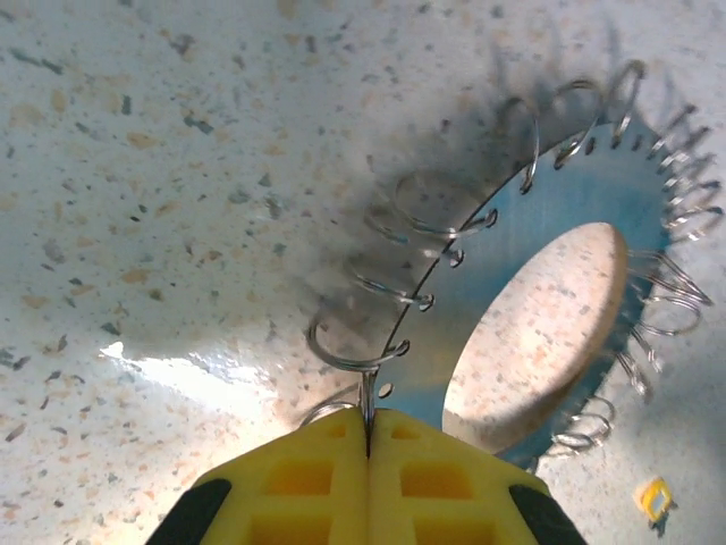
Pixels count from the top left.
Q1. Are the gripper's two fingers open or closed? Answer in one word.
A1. Closed

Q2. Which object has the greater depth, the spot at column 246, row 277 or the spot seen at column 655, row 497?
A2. spot seen at column 655, row 497

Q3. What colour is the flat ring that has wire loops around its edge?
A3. The flat ring is blue.

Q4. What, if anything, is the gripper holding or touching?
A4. The gripper's fingertips are at a thin metal wire loop attached to the oval ring.

